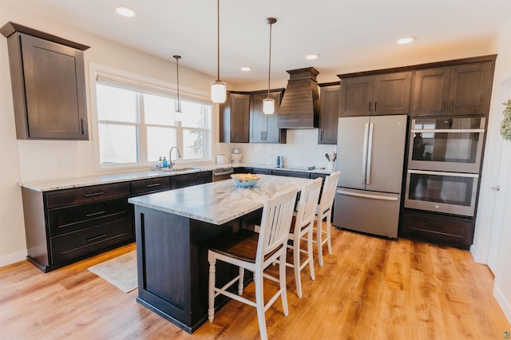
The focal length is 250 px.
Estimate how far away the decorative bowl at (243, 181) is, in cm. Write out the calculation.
Opposite edges: (230, 176), (260, 177)
Real size: about 30.6 cm
Size in pixels = sqrt((260 - 230)^2 + (177 - 176)^2) = 30 px
Distance from the camera = focal length * real size / size in pixels = 250 * 30.6 / 30 = 255.0 cm
